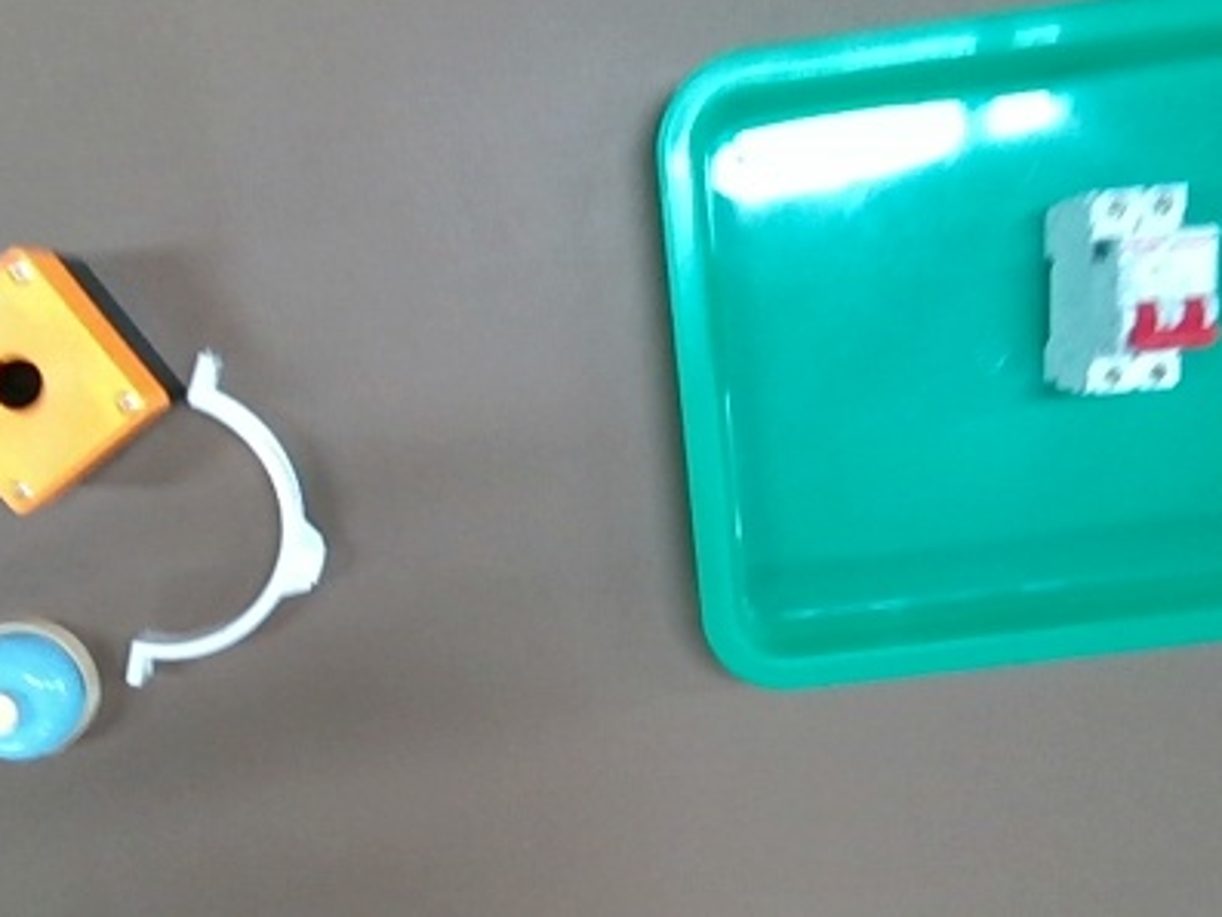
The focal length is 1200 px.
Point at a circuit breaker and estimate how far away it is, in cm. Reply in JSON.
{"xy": [1137, 272], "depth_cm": 44.2}
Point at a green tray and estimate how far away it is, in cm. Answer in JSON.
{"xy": [909, 509], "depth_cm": 52.9}
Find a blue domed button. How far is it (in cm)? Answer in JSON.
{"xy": [23, 681], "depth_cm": 52.3}
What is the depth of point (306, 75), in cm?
49.6
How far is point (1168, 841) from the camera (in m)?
0.563
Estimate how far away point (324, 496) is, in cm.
53.6
